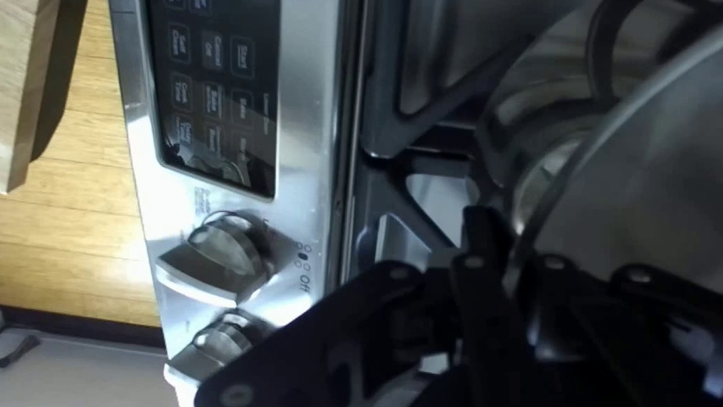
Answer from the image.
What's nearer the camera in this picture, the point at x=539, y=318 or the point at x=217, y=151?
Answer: the point at x=539, y=318
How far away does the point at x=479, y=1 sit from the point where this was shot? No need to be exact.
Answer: about 23cm
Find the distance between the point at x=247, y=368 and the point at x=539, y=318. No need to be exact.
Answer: about 7cm
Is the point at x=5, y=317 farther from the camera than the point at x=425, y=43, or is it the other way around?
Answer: the point at x=5, y=317
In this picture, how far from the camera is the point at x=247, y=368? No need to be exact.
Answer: about 9cm
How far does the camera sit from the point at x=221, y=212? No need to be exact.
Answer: about 30cm
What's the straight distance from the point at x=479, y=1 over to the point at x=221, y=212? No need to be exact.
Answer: about 18cm
